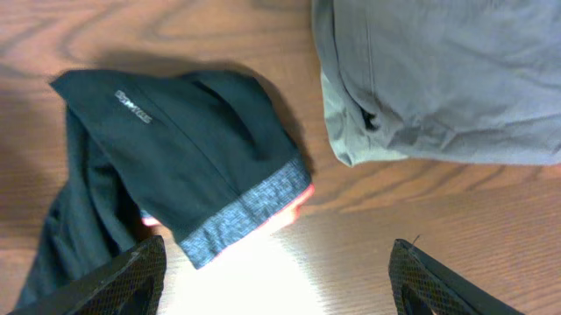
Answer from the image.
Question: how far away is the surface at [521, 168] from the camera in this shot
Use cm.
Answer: 31.6 cm.

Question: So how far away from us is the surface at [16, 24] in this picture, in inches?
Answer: 13.5 in.

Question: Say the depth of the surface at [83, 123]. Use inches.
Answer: 11.1 in.

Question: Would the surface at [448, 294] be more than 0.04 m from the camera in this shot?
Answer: Yes.

